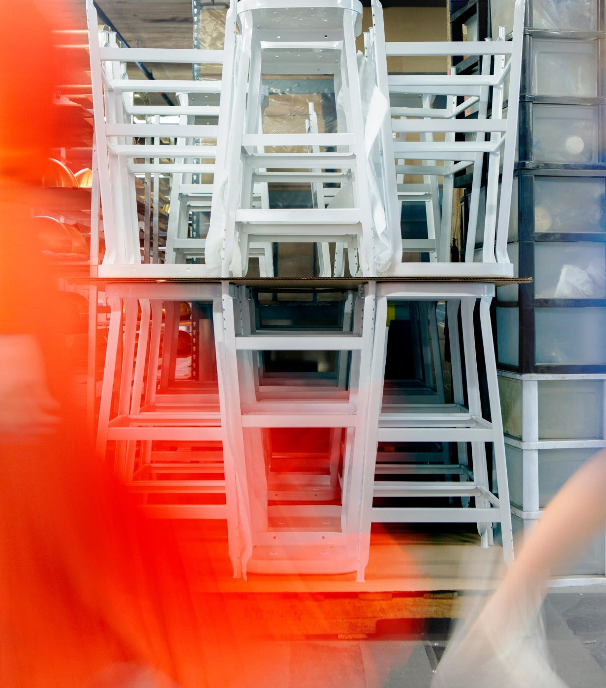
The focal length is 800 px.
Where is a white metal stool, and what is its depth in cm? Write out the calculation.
Pixel: (438, 426)
Endpoints: (436, 521), (441, 284)
Apparent size = √((441 - 436)² + (521 - 284)²) = 237 px
True size ≈ 61.3 cm
Depth = focal length · true size / apparent size = 800 · 61.3 / 237 = 206.9 cm
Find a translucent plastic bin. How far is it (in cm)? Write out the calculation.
Pixel: (547, 471)
Endpoints: (509, 482), (595, 452)
Apparent size = √((595 - 509)² + (482 - 452)²) = 91 px
True size ≈ 26.2 cm
Depth = focal length · true size / apparent size = 800 · 26.2 / 91 = 230.3 cm
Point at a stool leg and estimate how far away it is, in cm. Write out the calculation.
Pixel: (372, 433)
Endpoints: (360, 581), (383, 296)
Apparent size = √((383 - 360)² + (581 - 296)²) = 286 px
True size ≈ 71.7 cm
Depth = focal length · true size / apparent size = 800 · 71.7 / 286 = 200.6 cm
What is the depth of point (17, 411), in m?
1.380
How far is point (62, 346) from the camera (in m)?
1.395
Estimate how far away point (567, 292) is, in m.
2.264
